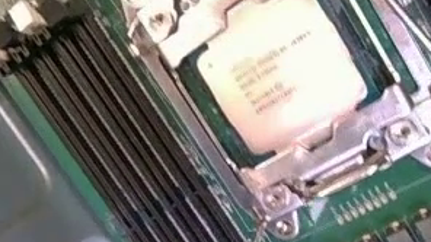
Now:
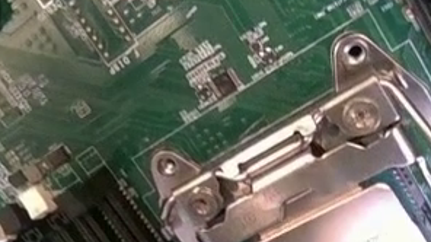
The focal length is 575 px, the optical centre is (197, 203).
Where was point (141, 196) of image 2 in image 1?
[113, 25]
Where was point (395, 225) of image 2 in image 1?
[315, 25]
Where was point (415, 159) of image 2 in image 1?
out of view
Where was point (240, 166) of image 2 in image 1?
out of view
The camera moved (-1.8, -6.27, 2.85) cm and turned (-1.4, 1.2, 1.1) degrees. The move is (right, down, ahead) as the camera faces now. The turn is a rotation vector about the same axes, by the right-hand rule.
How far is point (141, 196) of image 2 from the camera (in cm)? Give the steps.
Same point in image 1: (113, 25)
Lens distortion: small
With the camera's turn undone = (113, 25) rotated by (1.4, -1.2, -1.1) degrees = (96, 11)
Disparity in y = 11 - 196 = -185 px
Pixels from centre = 11 - 203 = -192 px
Depth = (focal length · move down - pixels from centre · move ahead) / disparity = (575 · (-6.27) - (-192) · 2.85) / (-185) = (-3605.25 - (-547.2)) / (-185) = -3058.05 / (-185) = 16.5 cm
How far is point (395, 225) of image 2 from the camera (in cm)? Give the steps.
Same point in image 1: (315, 25)
Lens distortion: small
With the camera's turn undone = (315, 25) rotated by (1.4, -1.2, -1.1) degrees = (300, 8)
Disparity in y = 8 - 225 = -217 px
Pixels from centre = 8 - 203 = -195 px
Depth = (focal length · move down - pixels from centre · move ahead) / disparity = (575 · (-6.27) - (-195) · 2.85) / (-217) = (-3605.25 - (-555.75)) / (-217) = -3049.5 / (-217) = 14.1 cm
